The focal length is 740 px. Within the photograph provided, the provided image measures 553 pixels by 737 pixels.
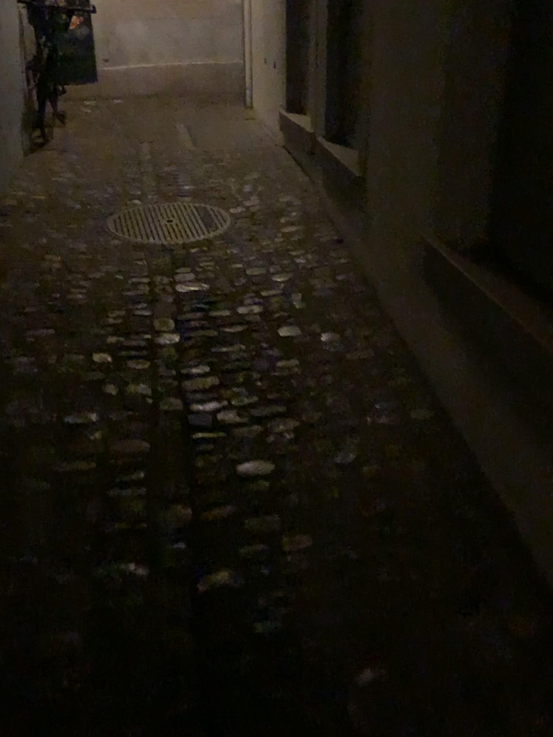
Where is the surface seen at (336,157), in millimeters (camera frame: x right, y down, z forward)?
(312, -1100, 3865)

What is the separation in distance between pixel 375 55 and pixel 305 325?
1044mm

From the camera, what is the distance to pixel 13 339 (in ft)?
8.96

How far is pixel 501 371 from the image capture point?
1812mm

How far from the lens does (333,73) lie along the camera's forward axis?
4.11 m

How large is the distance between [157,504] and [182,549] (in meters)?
0.20

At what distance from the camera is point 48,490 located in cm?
198

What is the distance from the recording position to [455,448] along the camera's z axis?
2120 millimetres

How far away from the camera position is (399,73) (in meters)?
2.58

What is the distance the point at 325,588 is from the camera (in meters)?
1.67

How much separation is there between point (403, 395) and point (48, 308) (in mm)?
1498

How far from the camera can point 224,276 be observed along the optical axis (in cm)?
333

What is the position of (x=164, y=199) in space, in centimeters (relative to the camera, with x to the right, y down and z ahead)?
(-67, -102, 445)

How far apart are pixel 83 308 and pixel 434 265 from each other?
147 centimetres

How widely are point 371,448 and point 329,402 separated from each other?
278mm

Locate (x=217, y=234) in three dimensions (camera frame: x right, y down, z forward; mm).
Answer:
(-308, -697, 3852)

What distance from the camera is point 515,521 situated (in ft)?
5.84

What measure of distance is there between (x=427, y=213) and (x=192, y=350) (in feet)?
3.16
